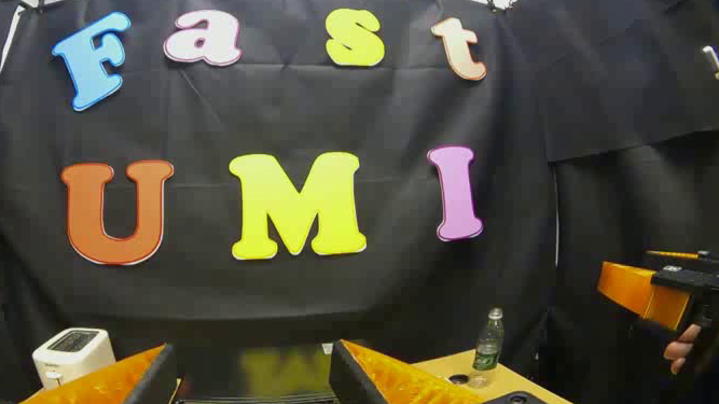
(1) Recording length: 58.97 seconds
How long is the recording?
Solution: 58.97 seconds
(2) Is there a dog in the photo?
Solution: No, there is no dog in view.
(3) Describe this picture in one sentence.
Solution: Big colourful letters hang on a black cloth backdrop, with a white appliance, a bottle on a table and orange gripper fingers in front of it.
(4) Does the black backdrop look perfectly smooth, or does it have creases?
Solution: It has creases
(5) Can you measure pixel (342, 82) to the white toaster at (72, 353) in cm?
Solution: 101.3 cm
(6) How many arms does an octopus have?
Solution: Eight
